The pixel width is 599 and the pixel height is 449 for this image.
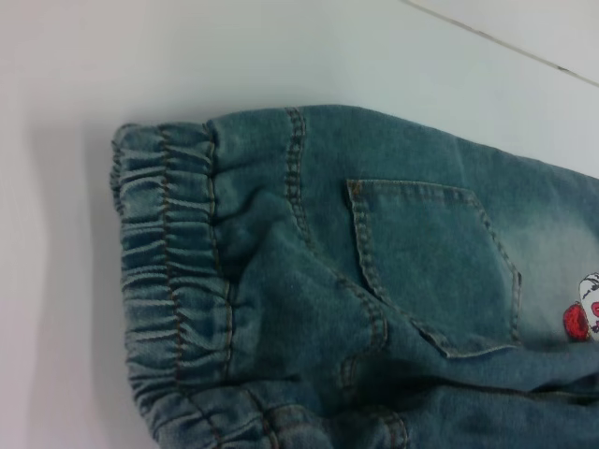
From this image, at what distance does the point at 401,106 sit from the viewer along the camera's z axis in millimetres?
379

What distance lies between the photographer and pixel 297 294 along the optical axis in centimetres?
25.9

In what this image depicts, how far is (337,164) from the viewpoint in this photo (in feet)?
1.044

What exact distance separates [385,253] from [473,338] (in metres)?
0.064

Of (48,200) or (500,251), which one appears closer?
(48,200)

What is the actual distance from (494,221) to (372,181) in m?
0.110

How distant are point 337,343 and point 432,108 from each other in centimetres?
20.8

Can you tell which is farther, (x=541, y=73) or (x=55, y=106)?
(x=541, y=73)

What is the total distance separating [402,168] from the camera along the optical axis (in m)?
0.348

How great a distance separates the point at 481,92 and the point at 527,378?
8.73 inches

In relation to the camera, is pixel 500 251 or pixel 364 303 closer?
pixel 364 303

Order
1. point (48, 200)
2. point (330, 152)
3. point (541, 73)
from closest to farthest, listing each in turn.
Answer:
point (48, 200) → point (330, 152) → point (541, 73)

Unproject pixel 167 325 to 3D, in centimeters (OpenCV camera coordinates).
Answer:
(-5.1, 3.9, 23.0)

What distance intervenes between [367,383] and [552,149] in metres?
0.296

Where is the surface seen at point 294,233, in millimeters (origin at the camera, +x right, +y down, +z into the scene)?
(1, 2, 280)

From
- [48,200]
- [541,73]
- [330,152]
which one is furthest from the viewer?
[541,73]

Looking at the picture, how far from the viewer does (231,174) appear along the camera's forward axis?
0.274 metres

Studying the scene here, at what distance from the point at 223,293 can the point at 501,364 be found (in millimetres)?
157

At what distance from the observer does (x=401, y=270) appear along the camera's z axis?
12.76 inches

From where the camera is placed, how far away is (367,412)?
262 millimetres

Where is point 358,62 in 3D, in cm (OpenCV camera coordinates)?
(4.3, -10.8, 37.0)

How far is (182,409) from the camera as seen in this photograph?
0.733 feet

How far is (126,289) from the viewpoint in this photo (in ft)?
0.761
